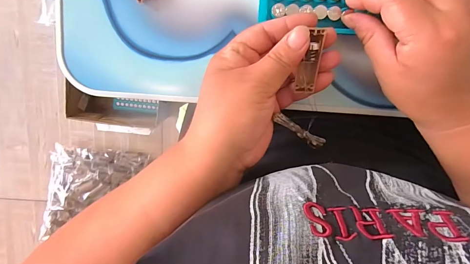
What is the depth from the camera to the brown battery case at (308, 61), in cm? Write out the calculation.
Opposite edges: (316, 27), (302, 93)
True size across the view ≈ 5.2 cm
Apparent size = √((316 − 302)² + (93 − 27)²) = 67 px
Focal length ≈ 290 px
Depth = focal length × true size / apparent size = 290 × 5.2 / 67 = 22.5 cm
